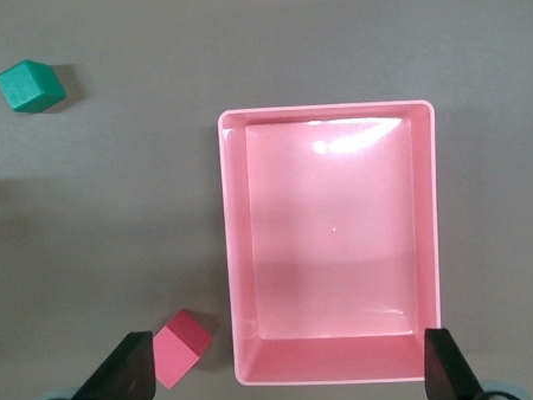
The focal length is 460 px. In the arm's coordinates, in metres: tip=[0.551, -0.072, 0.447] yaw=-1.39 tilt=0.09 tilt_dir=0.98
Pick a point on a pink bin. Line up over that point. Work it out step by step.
Pink bin: at (329, 186)
Going straight down, the gripper lands at: (330, 197)
Offset right in the image ≈ -0.001 m
Offset up in the image ≈ 0.015 m
Image right, in the arm's axes = (cos(yaw), sin(yaw)) = (cos(-1.39), sin(-1.39)) = (0.180, -0.984)
Image up, in the arm's axes = (-sin(yaw), cos(yaw)) = (0.984, 0.180)
Move = offset right × image right + offset up × image up = -0.001 × (0.180, -0.984) + 0.015 × (0.984, 0.180) = (0.015, 0.004) m
Goal = tip + move = (0.551, -0.072) + (0.015, 0.004) = (0.566, -0.068) m
Length of the move = √(0.015² + 0.004²) = 0.016 m
Lined up already (within 0.02 m)? 0.016 < 0.02, so yes
